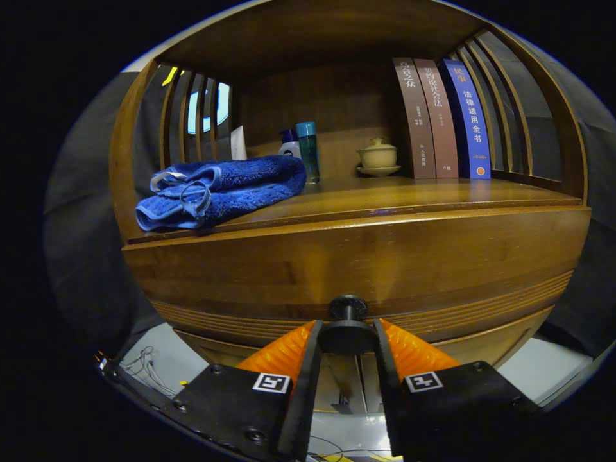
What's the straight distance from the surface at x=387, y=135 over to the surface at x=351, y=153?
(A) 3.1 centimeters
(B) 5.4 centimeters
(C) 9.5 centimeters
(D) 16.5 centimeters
C
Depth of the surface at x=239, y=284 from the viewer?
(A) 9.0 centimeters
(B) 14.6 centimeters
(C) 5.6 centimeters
B
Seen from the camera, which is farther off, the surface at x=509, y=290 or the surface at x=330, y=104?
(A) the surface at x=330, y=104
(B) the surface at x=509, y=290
A
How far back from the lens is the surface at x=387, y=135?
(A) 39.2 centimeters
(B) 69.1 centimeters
A
